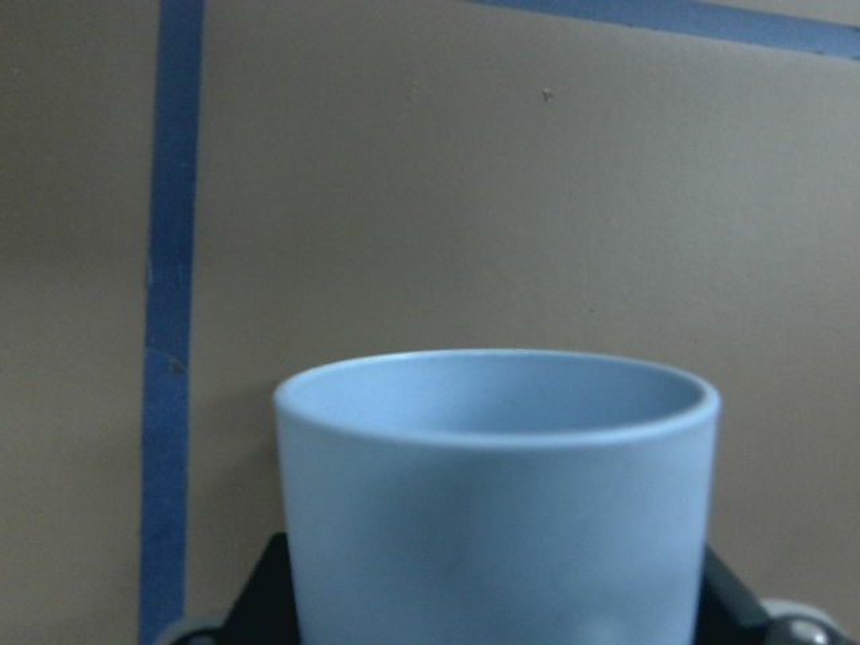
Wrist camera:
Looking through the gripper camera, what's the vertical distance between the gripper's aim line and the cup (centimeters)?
up: 3.6
